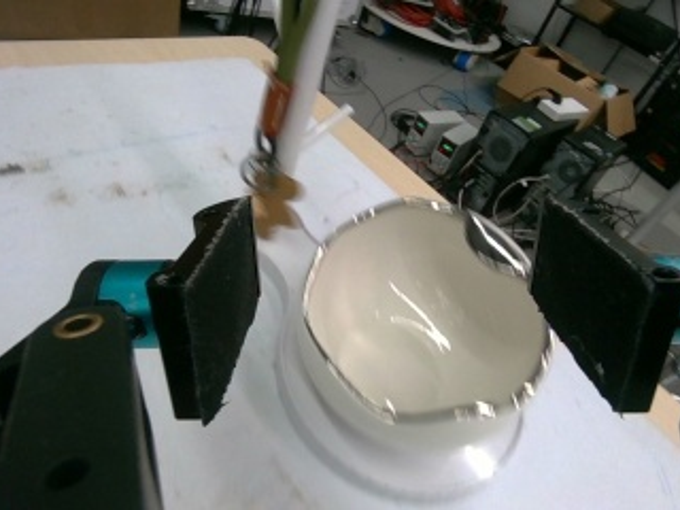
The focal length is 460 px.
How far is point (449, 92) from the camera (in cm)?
249.0
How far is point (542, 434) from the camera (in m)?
0.309
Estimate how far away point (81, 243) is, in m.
0.303
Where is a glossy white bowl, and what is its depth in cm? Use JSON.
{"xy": [423, 341], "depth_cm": 30.7}
